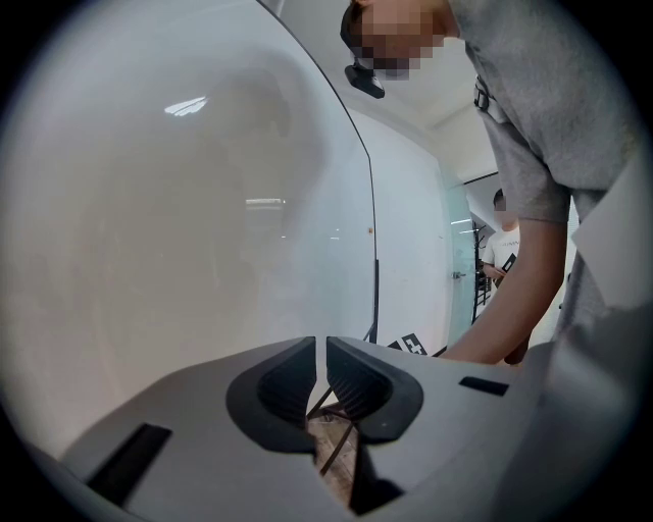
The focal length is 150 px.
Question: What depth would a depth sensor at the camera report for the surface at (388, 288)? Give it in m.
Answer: ~1.09 m

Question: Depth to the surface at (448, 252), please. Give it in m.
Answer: ~1.48 m

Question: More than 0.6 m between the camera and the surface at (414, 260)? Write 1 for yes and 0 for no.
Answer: 1

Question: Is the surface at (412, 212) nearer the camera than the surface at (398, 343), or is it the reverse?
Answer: The surface at (398, 343)

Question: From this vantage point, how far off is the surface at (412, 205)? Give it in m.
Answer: ~1.24 m

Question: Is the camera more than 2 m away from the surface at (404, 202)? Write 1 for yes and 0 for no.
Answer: 0

